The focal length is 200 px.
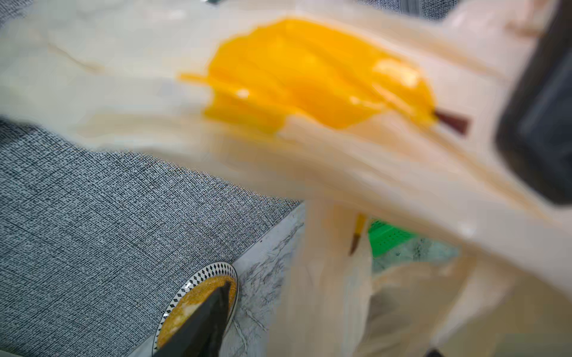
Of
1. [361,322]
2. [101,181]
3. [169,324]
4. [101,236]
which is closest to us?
[361,322]

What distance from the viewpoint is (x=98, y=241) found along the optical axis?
41.8cm

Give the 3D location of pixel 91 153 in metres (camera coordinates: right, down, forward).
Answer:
(-0.376, -0.050, 0.373)

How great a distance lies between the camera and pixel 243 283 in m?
0.448

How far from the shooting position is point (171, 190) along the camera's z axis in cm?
45.3

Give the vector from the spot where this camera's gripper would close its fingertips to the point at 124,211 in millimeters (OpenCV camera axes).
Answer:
(-358, 9, 330)

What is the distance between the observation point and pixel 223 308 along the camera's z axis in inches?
3.47

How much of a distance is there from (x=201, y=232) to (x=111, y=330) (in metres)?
0.288

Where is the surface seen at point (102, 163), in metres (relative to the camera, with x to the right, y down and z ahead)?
(-0.366, -0.034, 0.384)

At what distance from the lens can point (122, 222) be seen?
0.428 m

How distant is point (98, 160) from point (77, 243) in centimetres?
17.0

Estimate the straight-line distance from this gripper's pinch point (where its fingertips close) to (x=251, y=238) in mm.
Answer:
462

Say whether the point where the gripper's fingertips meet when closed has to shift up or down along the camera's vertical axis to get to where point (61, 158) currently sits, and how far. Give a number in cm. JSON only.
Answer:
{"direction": "up", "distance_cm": 9.1}

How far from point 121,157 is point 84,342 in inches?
16.16

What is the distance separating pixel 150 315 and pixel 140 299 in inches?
1.89

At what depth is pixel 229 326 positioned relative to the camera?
14.82 inches

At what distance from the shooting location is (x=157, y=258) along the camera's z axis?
0.477 metres

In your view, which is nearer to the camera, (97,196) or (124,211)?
(97,196)

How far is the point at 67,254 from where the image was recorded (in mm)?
398

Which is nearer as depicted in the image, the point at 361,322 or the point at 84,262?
the point at 361,322

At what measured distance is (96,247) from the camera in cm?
41.9

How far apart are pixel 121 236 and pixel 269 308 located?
352 mm

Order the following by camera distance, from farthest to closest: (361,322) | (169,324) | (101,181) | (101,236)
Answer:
(101,236)
(101,181)
(169,324)
(361,322)

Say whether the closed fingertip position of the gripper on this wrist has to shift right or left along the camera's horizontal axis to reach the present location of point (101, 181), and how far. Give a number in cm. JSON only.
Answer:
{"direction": "left", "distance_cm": 37.6}

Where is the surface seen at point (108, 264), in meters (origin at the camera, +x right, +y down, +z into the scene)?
(-0.404, 0.170, 0.437)

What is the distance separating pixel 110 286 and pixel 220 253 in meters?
0.239
